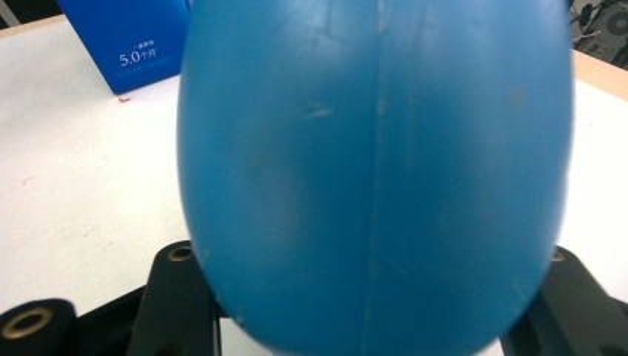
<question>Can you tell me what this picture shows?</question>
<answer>It shows a close-up of a shiny blue rounded object with a faint seam down it, with black gripper parts on either side and a dark blue printed box behind on a white table.</answer>
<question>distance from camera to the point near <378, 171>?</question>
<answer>50 millimetres</answer>
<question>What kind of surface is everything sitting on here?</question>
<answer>It looks like a white tabletop with a light tan edge.</answer>
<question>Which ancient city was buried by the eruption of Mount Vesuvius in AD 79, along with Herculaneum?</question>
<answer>Pompeii</answer>
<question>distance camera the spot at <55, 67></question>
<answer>341 millimetres</answer>
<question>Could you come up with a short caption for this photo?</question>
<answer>A smooth, rounded blue object fills the view between black gripper fingers above a white table.</answer>
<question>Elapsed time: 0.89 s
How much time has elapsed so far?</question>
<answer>The elapsed time is 0.89 s.</answer>
